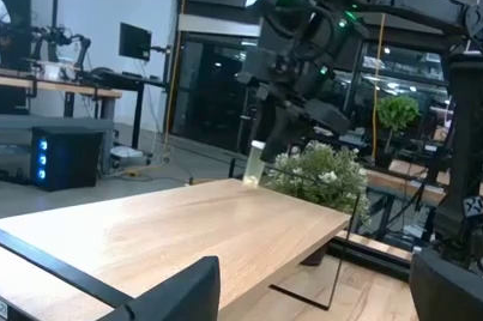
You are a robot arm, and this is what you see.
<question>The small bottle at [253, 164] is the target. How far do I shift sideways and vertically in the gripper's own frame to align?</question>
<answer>left: 1.8in, then down: 2.8in</answer>
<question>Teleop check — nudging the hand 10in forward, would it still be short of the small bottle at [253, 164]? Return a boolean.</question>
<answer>true</answer>
